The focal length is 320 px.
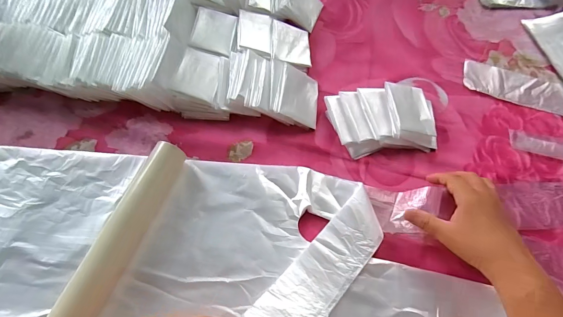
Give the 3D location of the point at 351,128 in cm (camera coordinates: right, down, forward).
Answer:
(9.7, -4.1, 44.4)

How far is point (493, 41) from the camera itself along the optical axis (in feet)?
1.80

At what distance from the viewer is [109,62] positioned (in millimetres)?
445

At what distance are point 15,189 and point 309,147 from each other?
370mm

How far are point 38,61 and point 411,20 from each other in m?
0.58

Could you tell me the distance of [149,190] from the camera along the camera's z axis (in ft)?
1.23

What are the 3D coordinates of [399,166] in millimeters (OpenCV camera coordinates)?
(160, 11, 438)

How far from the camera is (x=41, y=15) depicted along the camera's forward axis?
47.3cm

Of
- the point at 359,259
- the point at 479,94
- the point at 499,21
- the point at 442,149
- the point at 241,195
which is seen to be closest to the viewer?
the point at 359,259

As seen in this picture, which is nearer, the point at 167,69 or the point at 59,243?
the point at 59,243

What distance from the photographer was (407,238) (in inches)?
15.55

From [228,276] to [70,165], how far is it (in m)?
0.25

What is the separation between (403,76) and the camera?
19.92 inches

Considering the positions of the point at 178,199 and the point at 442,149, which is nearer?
the point at 178,199

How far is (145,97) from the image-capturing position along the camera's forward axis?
16.77 inches

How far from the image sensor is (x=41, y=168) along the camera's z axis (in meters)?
0.40

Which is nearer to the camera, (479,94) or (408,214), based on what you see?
(408,214)

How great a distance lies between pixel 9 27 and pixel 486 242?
0.66 m

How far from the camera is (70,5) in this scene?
48.7 cm

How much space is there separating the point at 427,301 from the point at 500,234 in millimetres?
108

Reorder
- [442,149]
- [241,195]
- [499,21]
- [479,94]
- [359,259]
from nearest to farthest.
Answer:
1. [359,259]
2. [241,195]
3. [442,149]
4. [479,94]
5. [499,21]

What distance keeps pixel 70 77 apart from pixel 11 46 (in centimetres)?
10.0

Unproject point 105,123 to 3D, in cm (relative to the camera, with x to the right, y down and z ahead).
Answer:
(-24.1, -4.8, 44.1)
